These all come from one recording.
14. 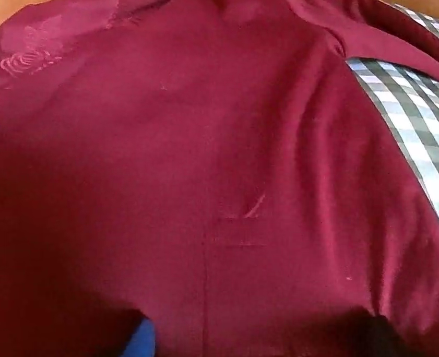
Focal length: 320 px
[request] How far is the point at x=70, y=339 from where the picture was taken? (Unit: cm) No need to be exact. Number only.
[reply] 10
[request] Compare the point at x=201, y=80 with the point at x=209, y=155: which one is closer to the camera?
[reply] point at x=209, y=155
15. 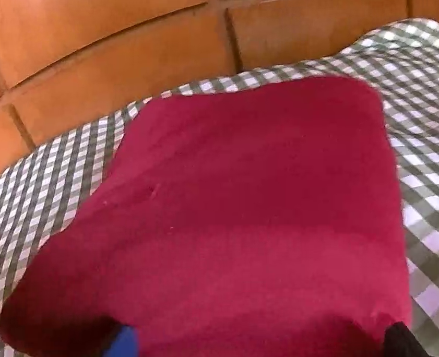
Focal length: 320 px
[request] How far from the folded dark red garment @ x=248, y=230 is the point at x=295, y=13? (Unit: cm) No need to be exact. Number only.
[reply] 51
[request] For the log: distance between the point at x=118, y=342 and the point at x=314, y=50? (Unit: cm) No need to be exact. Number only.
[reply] 58
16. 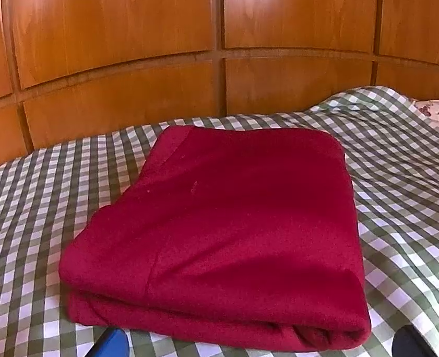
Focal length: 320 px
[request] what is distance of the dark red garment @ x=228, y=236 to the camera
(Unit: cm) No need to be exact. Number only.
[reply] 19
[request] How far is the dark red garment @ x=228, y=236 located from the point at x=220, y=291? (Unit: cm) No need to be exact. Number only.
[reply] 4
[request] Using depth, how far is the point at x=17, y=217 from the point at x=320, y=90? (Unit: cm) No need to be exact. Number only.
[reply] 63
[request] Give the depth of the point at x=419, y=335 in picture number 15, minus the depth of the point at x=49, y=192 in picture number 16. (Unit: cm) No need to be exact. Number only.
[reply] -29
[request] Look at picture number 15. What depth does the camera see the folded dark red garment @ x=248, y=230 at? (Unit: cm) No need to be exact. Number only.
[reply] 13
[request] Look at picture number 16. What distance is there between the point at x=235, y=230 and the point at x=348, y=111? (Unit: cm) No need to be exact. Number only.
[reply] 52
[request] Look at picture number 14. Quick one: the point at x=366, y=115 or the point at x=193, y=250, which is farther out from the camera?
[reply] point at x=366, y=115
